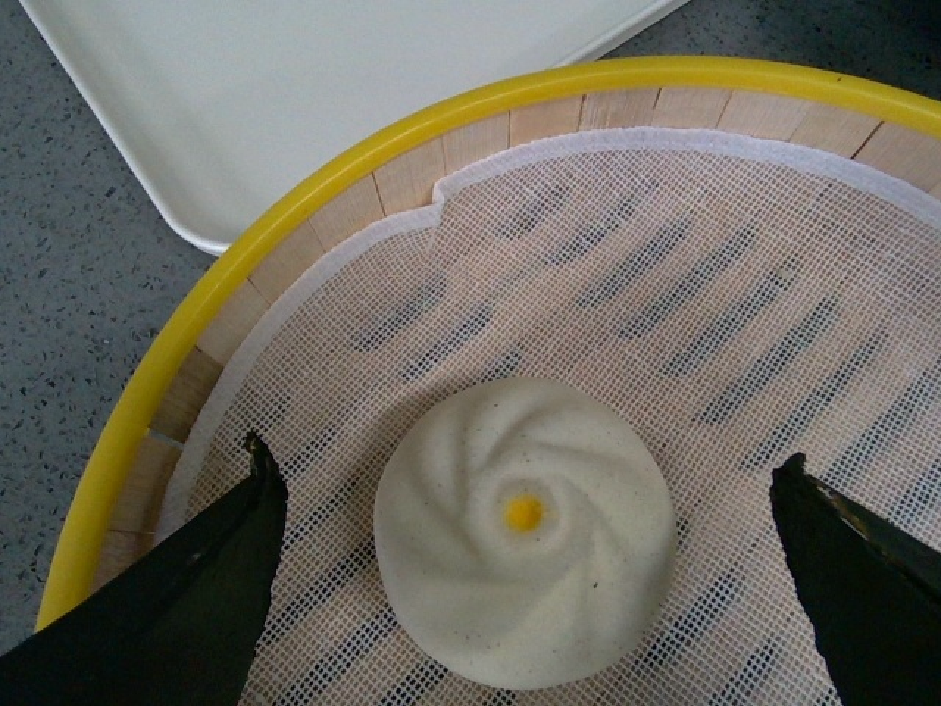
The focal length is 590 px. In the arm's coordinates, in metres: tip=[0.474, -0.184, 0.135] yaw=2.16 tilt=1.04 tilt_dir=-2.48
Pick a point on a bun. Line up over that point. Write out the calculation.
Bun: at (522, 552)
Spot straight below the gripper: (520, 485)
Gap right in the picture: about -0.001 m
Gap up in the picture: about -0.012 m
Picture right, in the arm's axes = (cos(yaw), sin(yaw)) = (cos(2.16), sin(2.16)) = (-0.556, 0.831)
Picture up, in the arm's axes = (-sin(yaw), cos(yaw)) = (-0.831, -0.556)
Move = gap right * picture right + gap up * picture up = -0.001 * (-0.556, 0.831) + (-0.012) * (-0.831, -0.556) = (0.011, 0.006) m
New position = tip + move = (0.474, -0.184) + (0.011, 0.006) = (0.485, -0.178) m
Distance to move = sqrt(0.011^2 + 0.006^2) = 0.013 m
Lined up before the move (within 0.02 m)? 0.013 < 0.02, so yes
